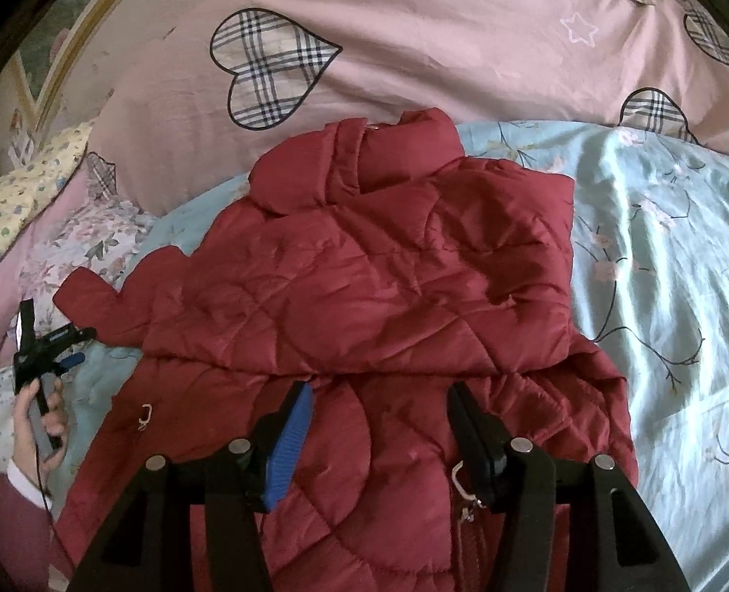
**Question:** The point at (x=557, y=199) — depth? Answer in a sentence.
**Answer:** Measured from the camera, the point at (x=557, y=199) is 19.1 cm away.

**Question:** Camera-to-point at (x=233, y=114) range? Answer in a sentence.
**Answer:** From the lens, the point at (x=233, y=114) is about 37.6 cm away.

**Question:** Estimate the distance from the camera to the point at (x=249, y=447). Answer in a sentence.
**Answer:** The point at (x=249, y=447) lies at roughly 7.3 cm from the camera.

